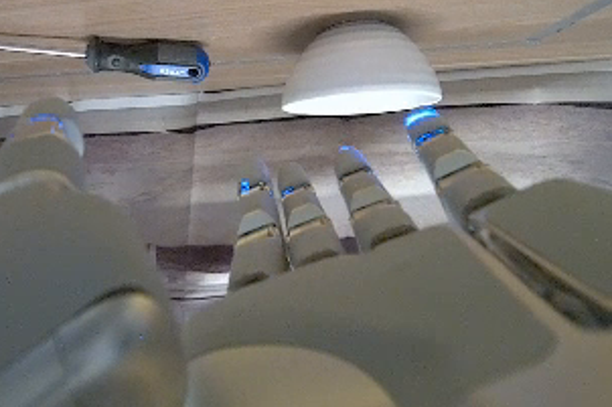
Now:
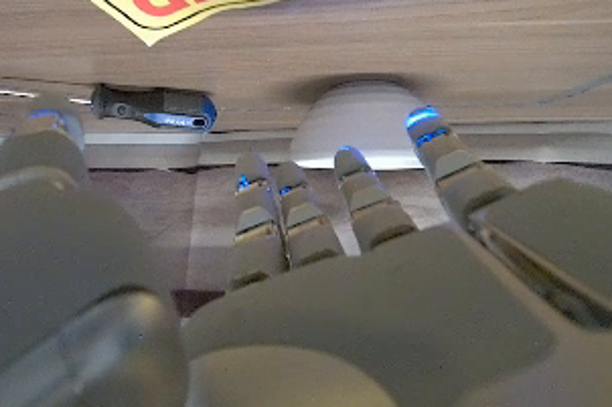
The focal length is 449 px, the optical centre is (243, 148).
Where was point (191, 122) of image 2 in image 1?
[185, 72]
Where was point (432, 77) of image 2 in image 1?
[422, 14]
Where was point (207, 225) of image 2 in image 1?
[207, 183]
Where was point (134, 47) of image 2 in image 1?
out of view
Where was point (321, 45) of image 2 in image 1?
out of view
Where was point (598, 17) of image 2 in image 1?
out of view
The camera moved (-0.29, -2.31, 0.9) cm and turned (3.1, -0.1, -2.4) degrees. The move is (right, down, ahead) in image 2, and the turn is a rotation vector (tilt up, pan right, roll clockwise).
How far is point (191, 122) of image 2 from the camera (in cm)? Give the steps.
Same point in image 1: (185, 72)
Lens distortion: small, but non-square pixels can throw off triangulation
Depth by eye ~ 41.5 cm
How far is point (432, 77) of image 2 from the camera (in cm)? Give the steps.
Same point in image 1: (422, 14)
Lens distortion: small, but non-square pixels can throw off triangulation
Depth by eye ~ 36.6 cm
